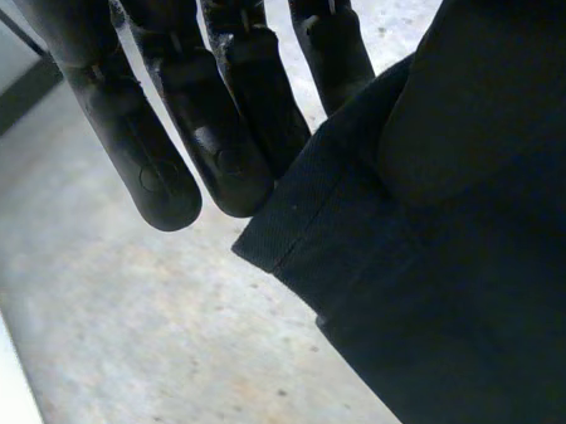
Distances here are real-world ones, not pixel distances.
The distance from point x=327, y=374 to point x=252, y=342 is 11.7 centimetres.
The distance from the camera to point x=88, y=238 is 91.3 centimetres.
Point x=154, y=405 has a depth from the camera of 67.3 centimetres.
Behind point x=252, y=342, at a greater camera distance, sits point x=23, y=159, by 50.1 centimetres.
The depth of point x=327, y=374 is 59.4 centimetres.
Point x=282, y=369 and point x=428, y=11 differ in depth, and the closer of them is point x=282, y=369.
